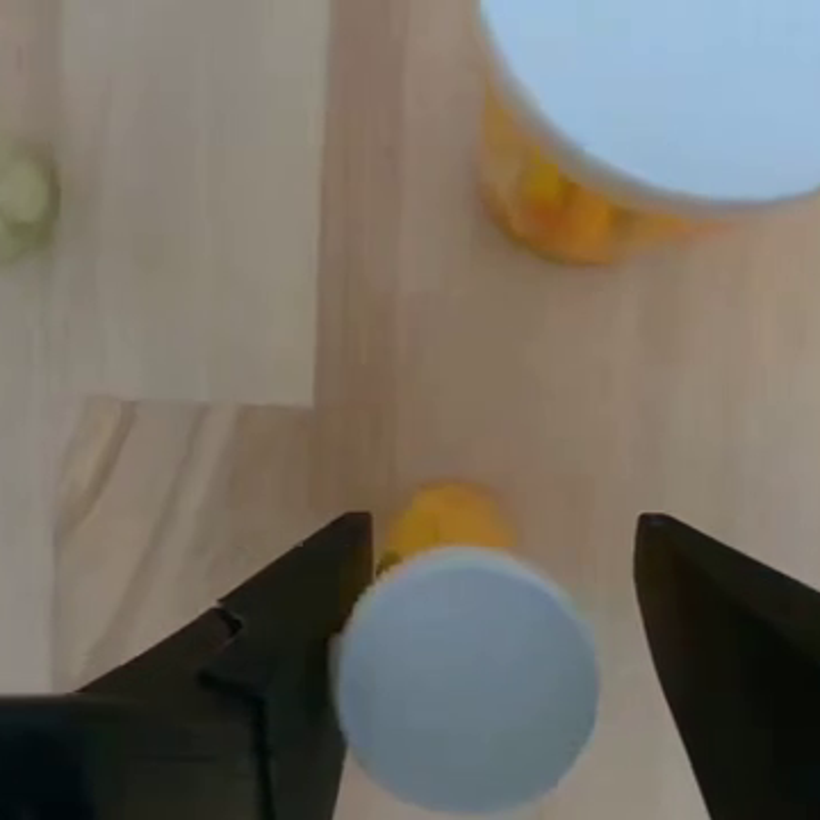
> pointing at the larger orange bottle at [720, 92]: required horizontal and vertical move
Needs 1.3 cm right and 6.0 cm up to point at the larger orange bottle at [720, 92].
> Determine the left-right offset of the small orange bottle at [465, 679] from the fingertips.
Best guess: 0.9 cm left.
